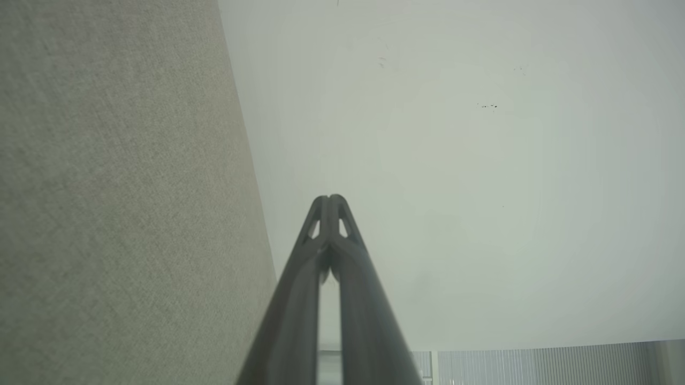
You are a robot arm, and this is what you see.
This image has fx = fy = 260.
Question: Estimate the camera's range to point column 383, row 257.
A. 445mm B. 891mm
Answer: B

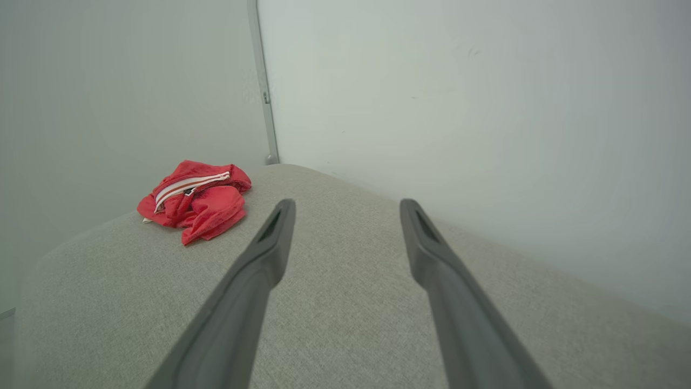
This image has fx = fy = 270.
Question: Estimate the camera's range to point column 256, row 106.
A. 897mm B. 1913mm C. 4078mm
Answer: A

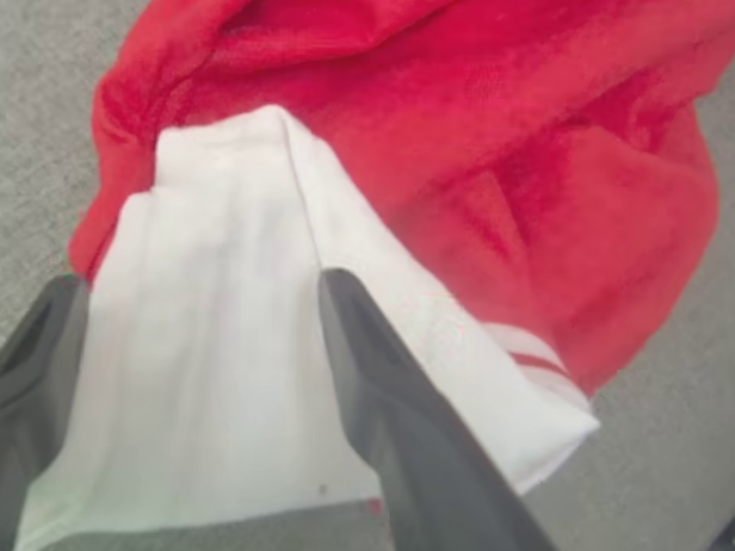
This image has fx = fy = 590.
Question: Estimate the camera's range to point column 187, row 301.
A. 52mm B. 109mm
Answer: B

